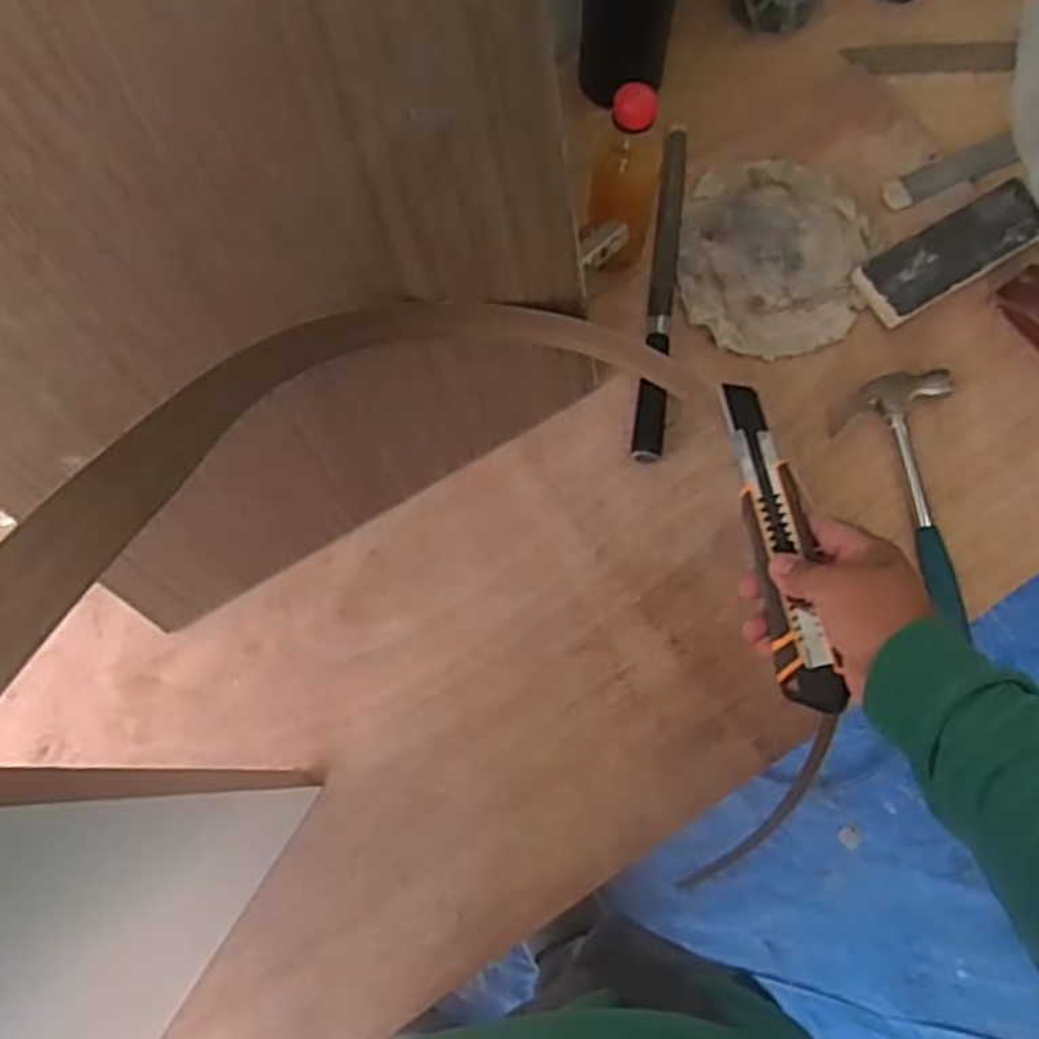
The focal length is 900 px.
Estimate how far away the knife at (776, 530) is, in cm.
59.2
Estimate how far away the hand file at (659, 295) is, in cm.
77.4
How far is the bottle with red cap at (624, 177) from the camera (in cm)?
70.6
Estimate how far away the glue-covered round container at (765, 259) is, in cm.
78.4
